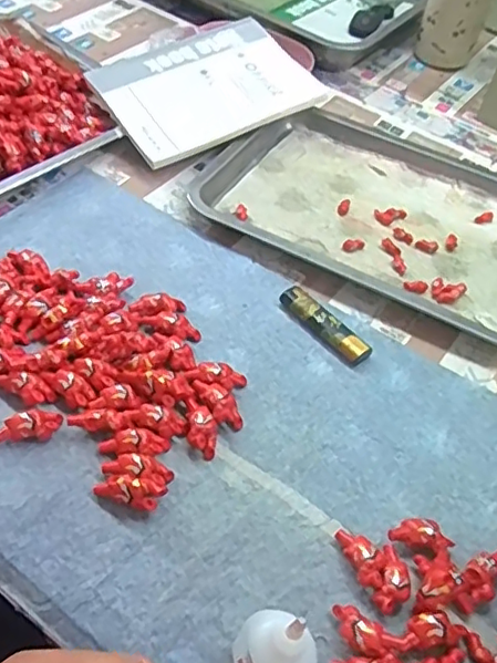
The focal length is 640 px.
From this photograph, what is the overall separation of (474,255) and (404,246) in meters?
0.06

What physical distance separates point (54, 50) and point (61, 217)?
24.5 cm

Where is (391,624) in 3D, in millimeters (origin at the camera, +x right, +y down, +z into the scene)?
(79, 163, 357)

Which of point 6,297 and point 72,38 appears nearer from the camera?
point 6,297

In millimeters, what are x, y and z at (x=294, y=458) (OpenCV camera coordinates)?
(30, 83, 416)

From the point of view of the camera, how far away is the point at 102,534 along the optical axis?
0.37 meters

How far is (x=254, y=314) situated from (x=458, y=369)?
157 mm

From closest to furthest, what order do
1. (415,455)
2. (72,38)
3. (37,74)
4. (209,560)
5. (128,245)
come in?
(209,560) → (415,455) → (128,245) → (37,74) → (72,38)

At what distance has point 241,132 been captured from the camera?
0.61m

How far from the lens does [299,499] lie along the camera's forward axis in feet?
1.30

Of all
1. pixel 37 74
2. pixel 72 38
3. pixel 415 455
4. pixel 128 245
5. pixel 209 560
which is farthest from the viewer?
pixel 72 38

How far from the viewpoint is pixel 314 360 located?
47.1 cm

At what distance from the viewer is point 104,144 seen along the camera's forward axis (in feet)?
1.92

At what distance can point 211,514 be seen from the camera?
1.266 feet

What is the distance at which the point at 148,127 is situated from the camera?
59.8 centimetres

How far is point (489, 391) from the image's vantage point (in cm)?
47.2

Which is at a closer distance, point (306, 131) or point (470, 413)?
point (470, 413)

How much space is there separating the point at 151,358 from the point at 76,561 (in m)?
0.14

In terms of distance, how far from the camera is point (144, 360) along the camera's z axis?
1.430 feet

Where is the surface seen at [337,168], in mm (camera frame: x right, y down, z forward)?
(86, -158, 630)

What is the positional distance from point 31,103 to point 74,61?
11.7 centimetres

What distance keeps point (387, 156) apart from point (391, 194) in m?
0.06
